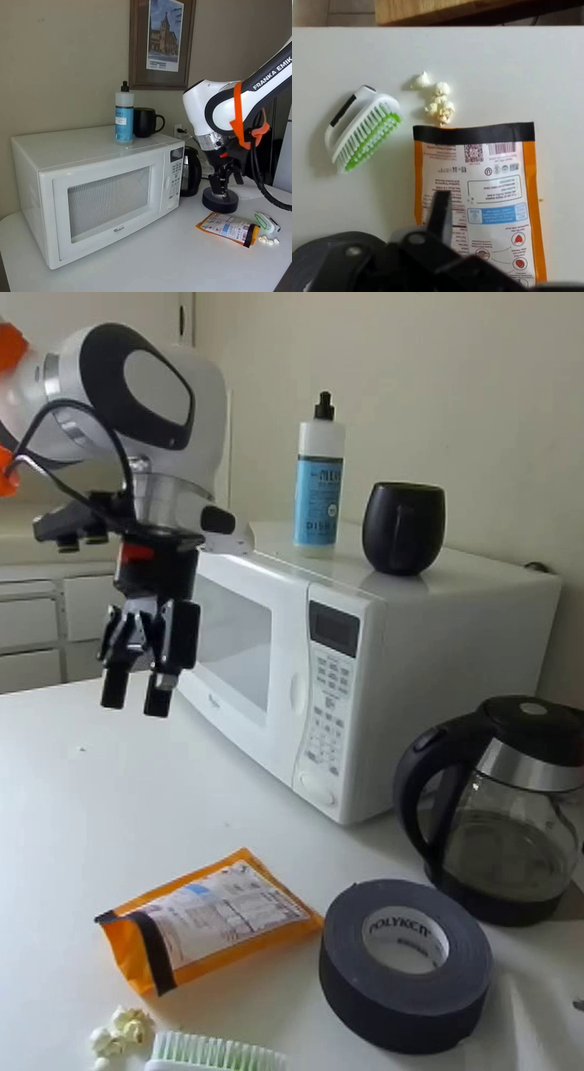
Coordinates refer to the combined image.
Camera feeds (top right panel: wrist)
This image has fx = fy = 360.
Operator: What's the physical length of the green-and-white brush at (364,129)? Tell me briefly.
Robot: I'd say 102 millimeters.
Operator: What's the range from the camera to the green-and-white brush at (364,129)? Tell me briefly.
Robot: Estimated at 394 millimeters.
